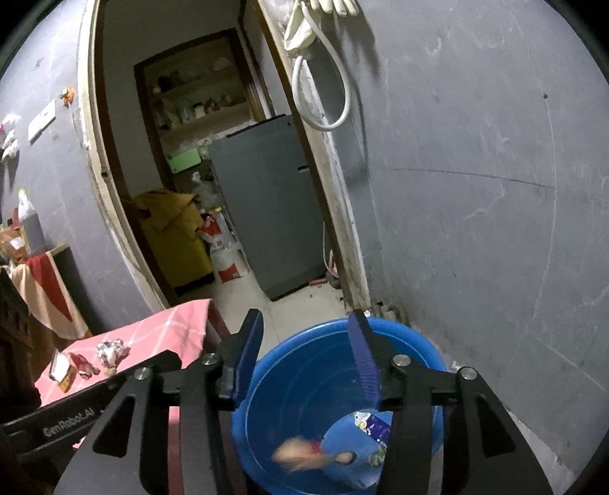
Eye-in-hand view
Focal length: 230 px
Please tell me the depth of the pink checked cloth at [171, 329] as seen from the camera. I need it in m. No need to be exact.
0.29 m.
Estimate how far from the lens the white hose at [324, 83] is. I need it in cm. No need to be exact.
59 cm.
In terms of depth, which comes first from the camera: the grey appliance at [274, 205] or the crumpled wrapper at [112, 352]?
The crumpled wrapper.
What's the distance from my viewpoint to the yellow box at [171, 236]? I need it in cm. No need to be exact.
145 cm.
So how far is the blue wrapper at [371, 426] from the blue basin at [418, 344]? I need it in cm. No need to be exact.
27 cm.
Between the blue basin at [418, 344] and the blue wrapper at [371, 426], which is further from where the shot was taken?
The blue wrapper.
